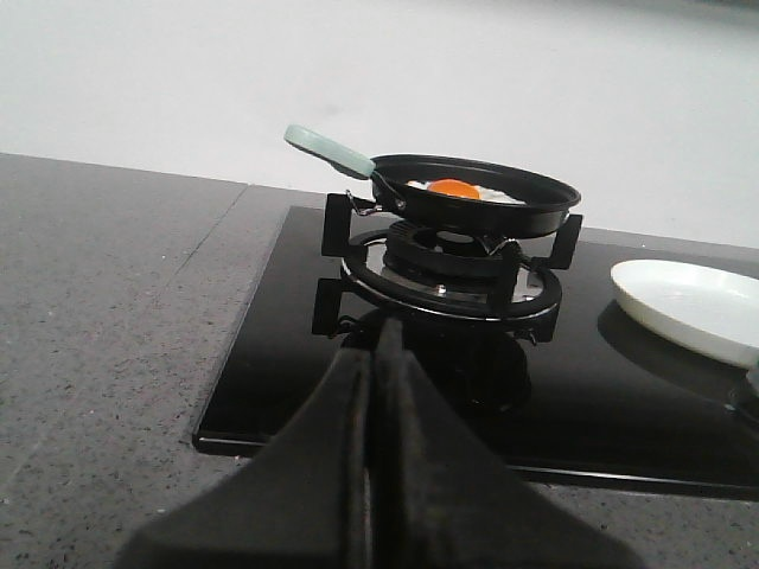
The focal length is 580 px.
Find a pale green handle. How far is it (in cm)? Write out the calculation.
Pixel: (346, 160)
Endpoints: (286, 132), (372, 173)
Apparent size = √((372 - 286)² + (173 - 132)²) = 95 px
Actual size ≈ 6.1 cm
Depth = focal length × actual size / apparent size = 580 × 6.1 / 95 = 37.2 cm
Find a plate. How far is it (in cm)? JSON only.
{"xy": [700, 307], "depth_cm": 48.6}
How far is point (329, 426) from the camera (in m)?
0.089
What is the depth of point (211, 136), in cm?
70.0
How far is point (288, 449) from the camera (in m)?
0.081
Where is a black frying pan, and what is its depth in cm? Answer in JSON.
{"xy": [401, 168], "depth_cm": 50.1}
